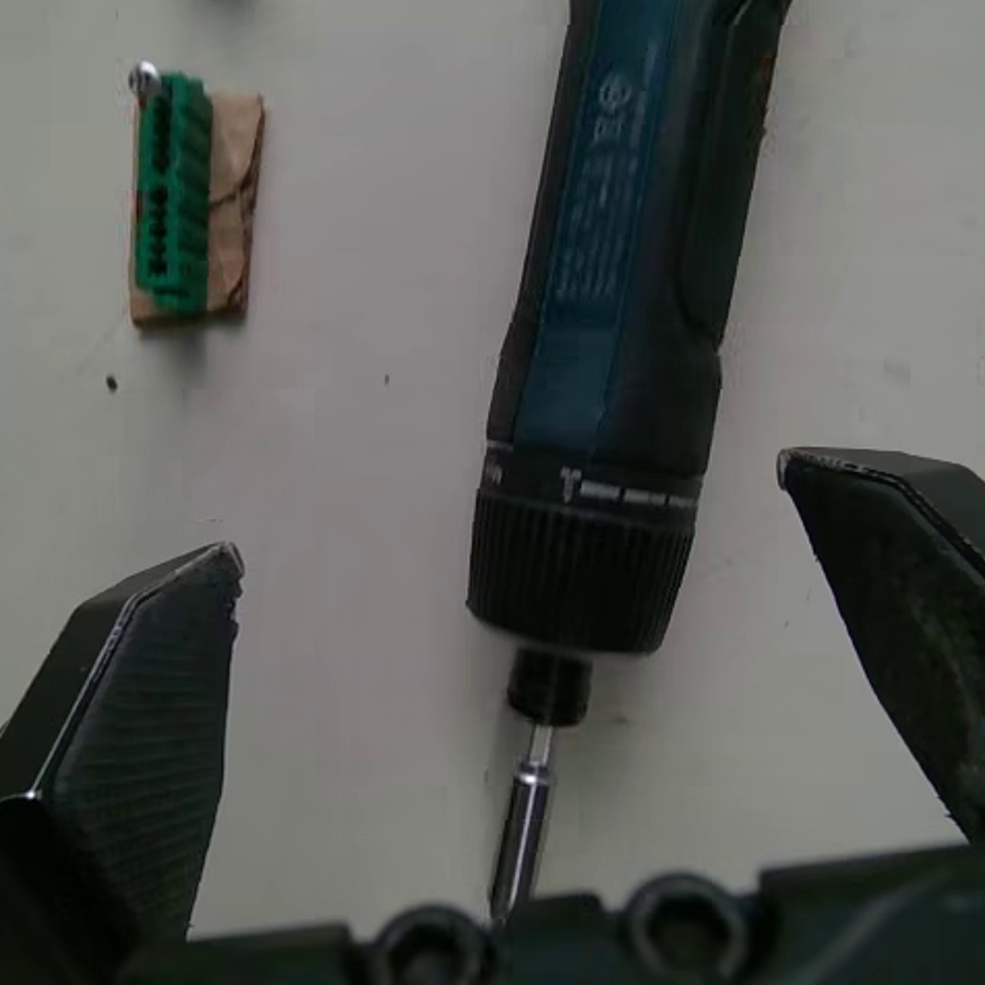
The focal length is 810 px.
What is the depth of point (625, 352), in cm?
13.1
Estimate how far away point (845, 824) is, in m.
0.141
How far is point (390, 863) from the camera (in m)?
0.160
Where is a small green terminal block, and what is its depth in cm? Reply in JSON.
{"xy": [178, 114], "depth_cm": 15.6}
